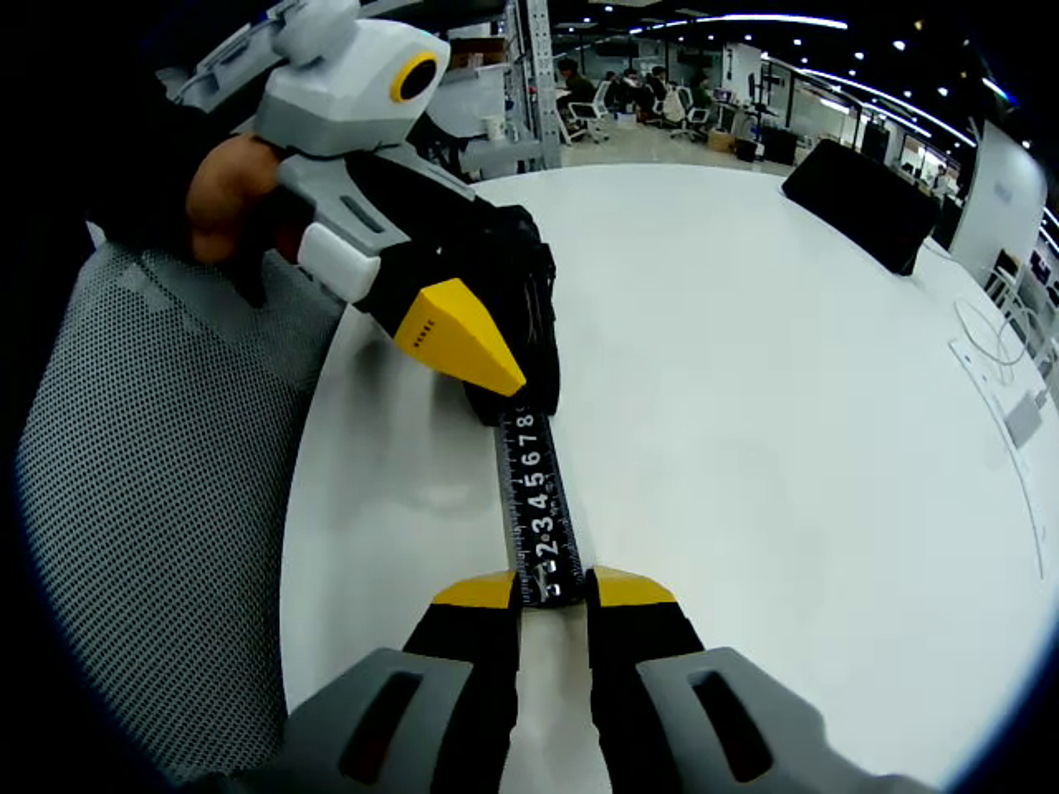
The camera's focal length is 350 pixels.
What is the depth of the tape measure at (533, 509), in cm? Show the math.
True span ≈ 2.4 cm
Edges: (505, 516), (567, 502)
Span in pixels = √((567 - 505)² + (516 - 502)²) = 64 px
Distance = focal length · true span / span in pixels = 350 · 2.4 / 64 = 13.1 cm
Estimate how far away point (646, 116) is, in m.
3.359
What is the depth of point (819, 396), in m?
0.157
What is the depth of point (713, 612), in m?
0.106
